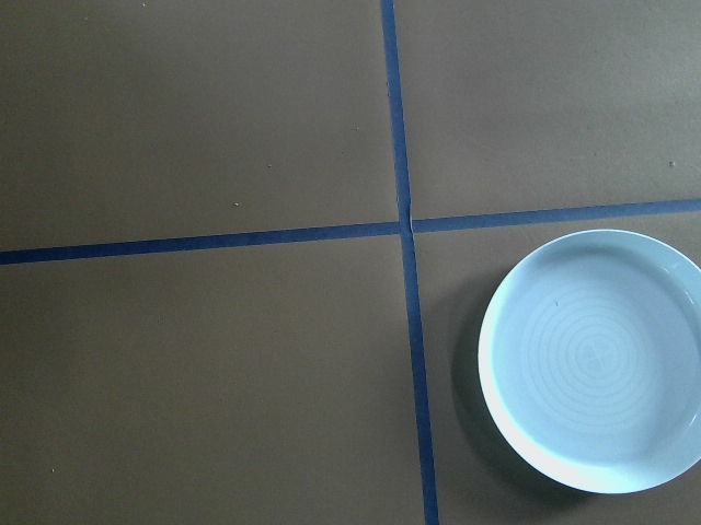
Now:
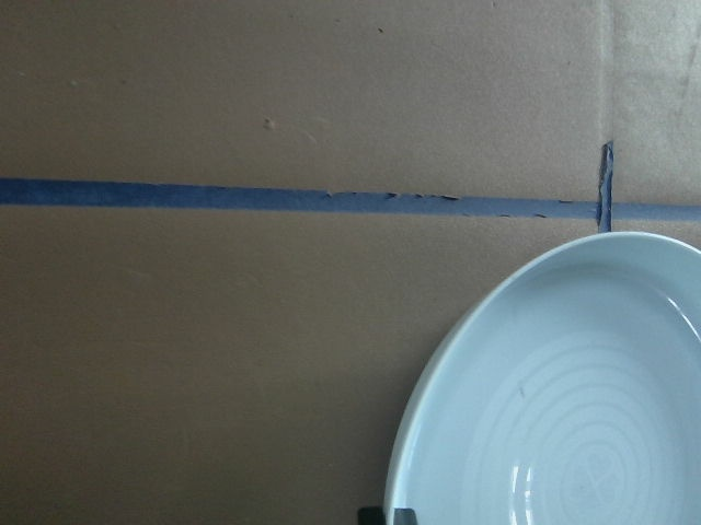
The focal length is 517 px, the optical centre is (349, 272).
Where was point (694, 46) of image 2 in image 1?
out of view
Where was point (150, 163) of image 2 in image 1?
[619, 193]
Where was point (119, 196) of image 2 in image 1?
[606, 211]
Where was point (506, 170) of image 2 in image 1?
out of view
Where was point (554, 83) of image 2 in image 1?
out of view
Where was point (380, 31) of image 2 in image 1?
out of view
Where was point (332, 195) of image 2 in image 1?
out of view
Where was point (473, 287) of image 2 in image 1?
out of view
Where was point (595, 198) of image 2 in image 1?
out of view
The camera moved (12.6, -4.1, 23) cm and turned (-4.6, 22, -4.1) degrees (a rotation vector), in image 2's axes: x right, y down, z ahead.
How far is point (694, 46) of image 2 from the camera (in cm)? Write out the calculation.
Match in image 1: out of view, so can't triangulate
Depth ≈ 31.4 cm
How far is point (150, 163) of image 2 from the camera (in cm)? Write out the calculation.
Match in image 1: (619, 193)
Lens distortion: small
With the camera's turn undone = (619, 193) rotated by (4.6, -22, 4.1) degrees = (407, 172)
Disparity in x = 407 - 150 = 257 px
Pixels from centre = 407 - 349 = 58 px
Depth = (focal length · move right - pixels from centre · move ahead) / disparity = (517 · 12.6 - 58 · 23) / 257 = (6514.2 - 1334) / 257 = 5180.2 / 257 = 20.2 cm
